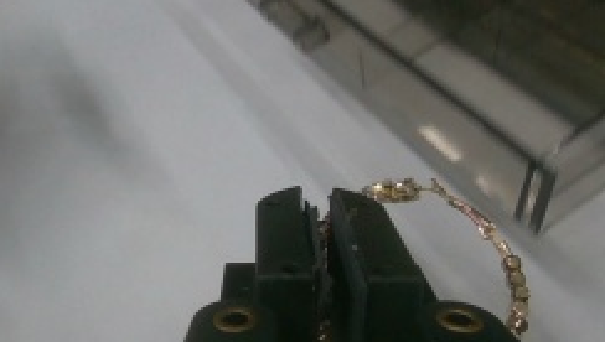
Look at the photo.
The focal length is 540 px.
the spot at (x=30, y=95) depth value:
27.7 cm.
depth reading for the spot at (x=397, y=147):
22.4 cm.
more remote of the spot at (x=308, y=226) and the spot at (x=1, y=144):
The spot at (x=1, y=144).
the spot at (x=331, y=164) depth from viewpoint:
22.3 cm.
more remote of the spot at (x=281, y=211) and the spot at (x=445, y=33):
The spot at (x=445, y=33).
the spot at (x=397, y=147)–the spot at (x=308, y=226) distance:
14.2 cm.
